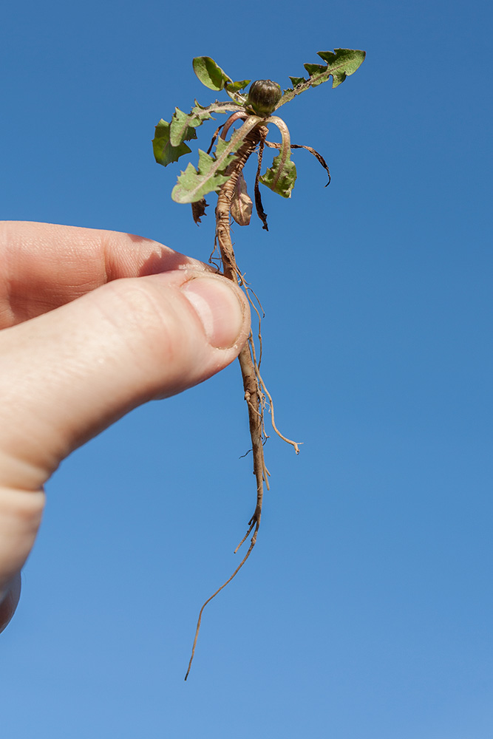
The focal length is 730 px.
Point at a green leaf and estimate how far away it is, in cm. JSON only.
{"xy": [211, 167], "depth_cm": 12.3}
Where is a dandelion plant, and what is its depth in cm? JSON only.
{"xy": [241, 204], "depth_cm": 13.9}
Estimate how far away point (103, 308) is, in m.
0.102
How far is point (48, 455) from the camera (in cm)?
9.9
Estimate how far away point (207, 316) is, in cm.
11.7
